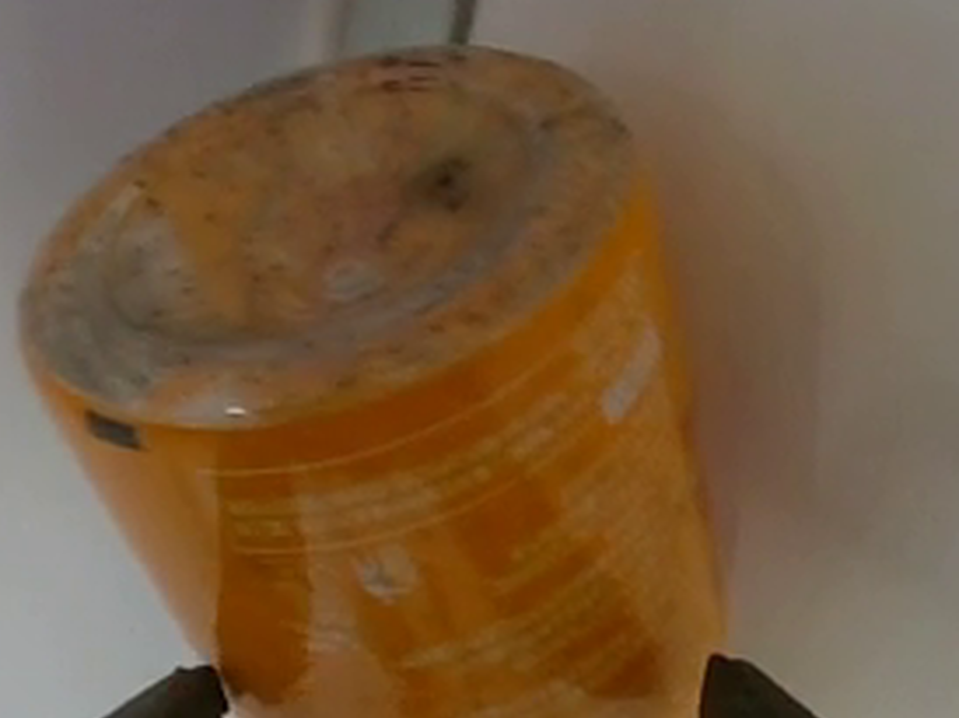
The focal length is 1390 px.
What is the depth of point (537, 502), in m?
0.12
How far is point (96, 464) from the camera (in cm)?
12.6
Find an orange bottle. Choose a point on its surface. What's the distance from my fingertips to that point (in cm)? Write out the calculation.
Where the fingertips would meet: at (461, 697), depth ≈ 14.9 cm
Orange bottle: at (351, 348), depth ≈ 11.4 cm
Forward = object depth - fingertip depth = 11.4 - 14.9 = -3.5 cm
Right of the fingertips ≈ -0.8 cm
Down from the fingertips ≈ -3.3 cm
Total distance = √(forward² + right² + down²) = √((-3.5)² + (-0.8)² + (-3.3)²) = 4.9 cm
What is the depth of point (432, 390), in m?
0.11
